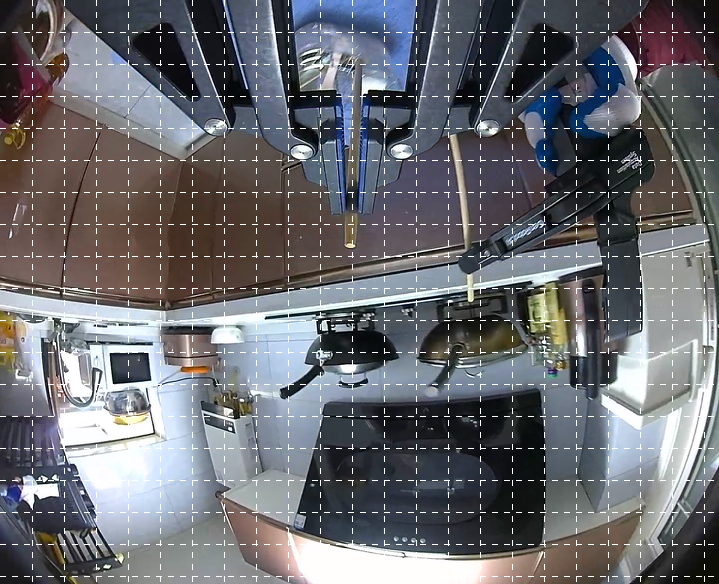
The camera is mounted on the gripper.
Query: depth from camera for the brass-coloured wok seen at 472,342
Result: 63.4 centimeters
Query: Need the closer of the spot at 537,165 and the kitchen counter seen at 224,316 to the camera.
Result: the spot at 537,165
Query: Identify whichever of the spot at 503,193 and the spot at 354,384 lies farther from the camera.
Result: the spot at 354,384
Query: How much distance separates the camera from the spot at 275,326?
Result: 134.5 centimeters
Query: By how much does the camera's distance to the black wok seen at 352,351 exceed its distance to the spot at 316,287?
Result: 20.5 centimeters
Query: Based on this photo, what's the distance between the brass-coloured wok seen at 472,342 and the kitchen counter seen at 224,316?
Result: 67.0 centimeters
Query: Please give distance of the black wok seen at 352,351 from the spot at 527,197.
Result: 62.7 centimeters
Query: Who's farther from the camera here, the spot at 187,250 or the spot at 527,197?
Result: the spot at 187,250
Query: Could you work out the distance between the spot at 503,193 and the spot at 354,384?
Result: 74.3 centimeters
